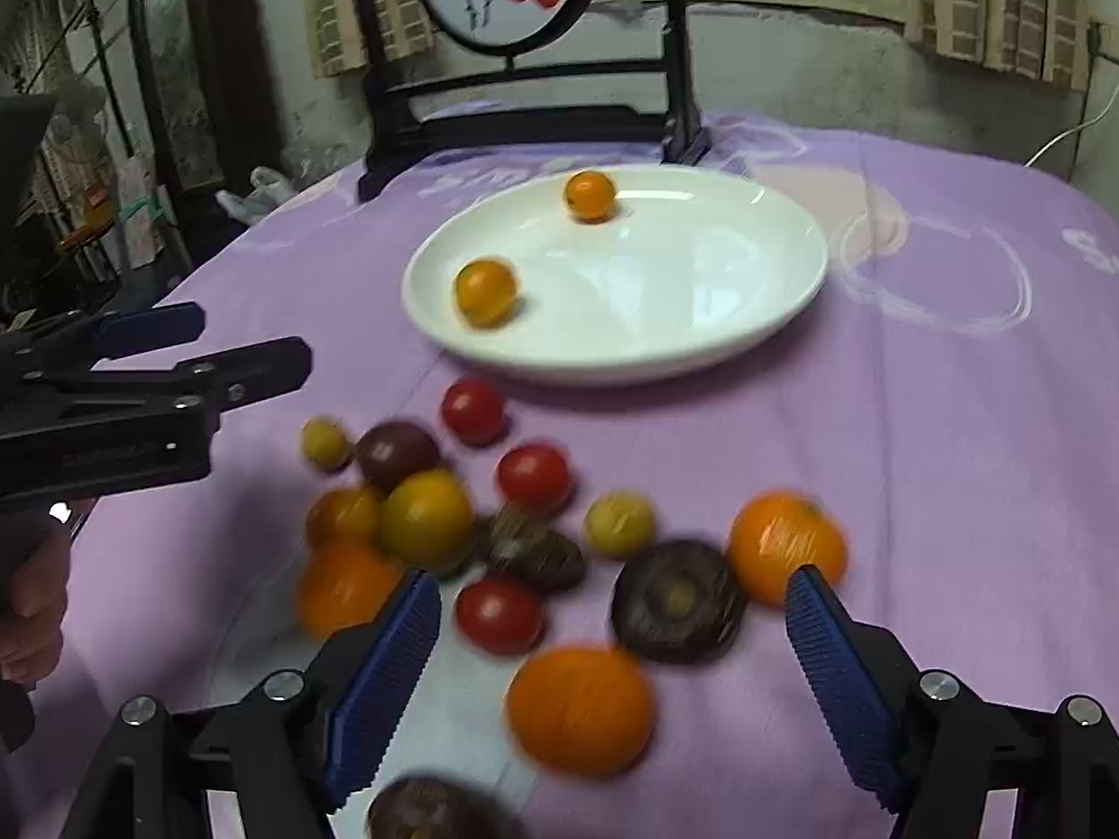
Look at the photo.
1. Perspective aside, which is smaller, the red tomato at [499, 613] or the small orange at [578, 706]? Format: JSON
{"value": "red tomato"}
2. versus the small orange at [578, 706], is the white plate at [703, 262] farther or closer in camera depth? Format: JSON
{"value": "farther"}
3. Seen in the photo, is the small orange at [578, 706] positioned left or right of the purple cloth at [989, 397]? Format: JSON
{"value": "left"}
